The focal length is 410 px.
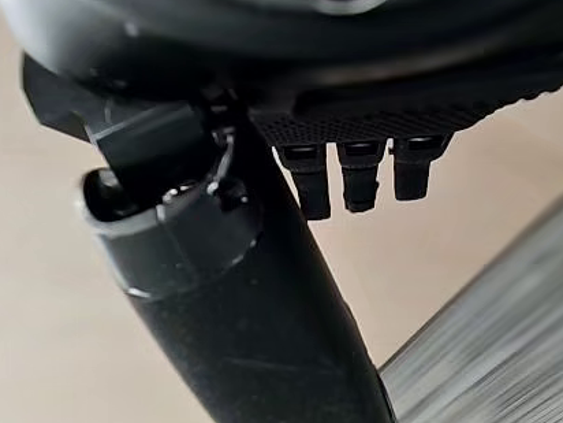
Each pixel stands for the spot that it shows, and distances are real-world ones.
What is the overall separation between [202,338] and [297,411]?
2.2 centimetres

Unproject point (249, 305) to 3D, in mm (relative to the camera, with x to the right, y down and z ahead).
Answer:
(-5, 14, 62)

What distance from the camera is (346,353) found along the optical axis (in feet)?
0.225

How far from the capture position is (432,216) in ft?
1.866

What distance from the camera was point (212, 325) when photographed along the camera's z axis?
0.203 feet

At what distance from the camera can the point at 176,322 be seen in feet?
0.204

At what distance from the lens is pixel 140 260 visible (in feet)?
0.193

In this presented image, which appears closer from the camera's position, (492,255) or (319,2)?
(319,2)

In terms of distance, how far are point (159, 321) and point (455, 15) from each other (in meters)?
0.058

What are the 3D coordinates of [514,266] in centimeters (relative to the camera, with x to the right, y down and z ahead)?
(38.2, 8.9, 65.2)

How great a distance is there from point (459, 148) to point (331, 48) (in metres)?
0.516

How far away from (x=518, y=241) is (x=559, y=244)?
0.192ft

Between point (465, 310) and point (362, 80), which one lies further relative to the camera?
point (465, 310)

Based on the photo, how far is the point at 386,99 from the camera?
68 millimetres

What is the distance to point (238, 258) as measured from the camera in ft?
0.198

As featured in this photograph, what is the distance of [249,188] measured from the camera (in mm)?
62

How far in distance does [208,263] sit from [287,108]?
0.028 meters

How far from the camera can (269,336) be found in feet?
0.208

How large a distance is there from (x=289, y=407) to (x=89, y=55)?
60 mm

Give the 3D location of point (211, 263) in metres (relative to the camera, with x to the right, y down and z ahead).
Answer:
(-0.010, 0.008, 0.059)
